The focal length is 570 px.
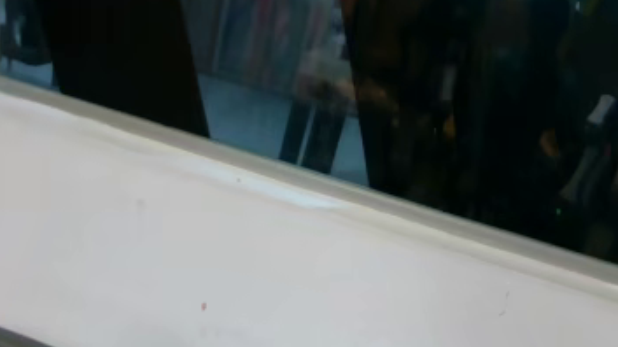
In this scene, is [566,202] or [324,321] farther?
[324,321]

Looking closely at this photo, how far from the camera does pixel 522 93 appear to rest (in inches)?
24.76

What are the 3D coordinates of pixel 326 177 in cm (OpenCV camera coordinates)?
(2.2, 0.6, 70.3)

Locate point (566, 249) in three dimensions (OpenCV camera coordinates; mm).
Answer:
(311, 92, 670)

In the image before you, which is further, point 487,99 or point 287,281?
point 287,281

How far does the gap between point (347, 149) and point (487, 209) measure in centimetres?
18.4

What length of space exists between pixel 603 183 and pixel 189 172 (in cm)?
48.6

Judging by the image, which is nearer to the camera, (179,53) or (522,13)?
(522,13)

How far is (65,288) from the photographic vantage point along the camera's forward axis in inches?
30.89

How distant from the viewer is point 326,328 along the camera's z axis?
2.375 feet

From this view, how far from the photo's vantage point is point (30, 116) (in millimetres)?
715

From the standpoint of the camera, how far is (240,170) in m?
0.686

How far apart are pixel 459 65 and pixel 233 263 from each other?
1.195ft

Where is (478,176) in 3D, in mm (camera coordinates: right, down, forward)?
(201, 3, 666)

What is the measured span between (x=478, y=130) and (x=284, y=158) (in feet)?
0.771

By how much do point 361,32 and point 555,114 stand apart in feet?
0.778

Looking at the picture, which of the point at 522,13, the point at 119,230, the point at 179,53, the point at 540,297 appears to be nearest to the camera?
the point at 522,13

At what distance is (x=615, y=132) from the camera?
620 millimetres

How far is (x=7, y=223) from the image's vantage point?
2.519ft

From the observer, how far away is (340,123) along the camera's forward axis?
68.1cm

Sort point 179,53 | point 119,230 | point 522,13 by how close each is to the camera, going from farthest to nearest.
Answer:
point 119,230
point 179,53
point 522,13

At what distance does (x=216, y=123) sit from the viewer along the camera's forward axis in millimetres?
712

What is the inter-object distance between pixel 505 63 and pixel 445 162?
12.9 centimetres
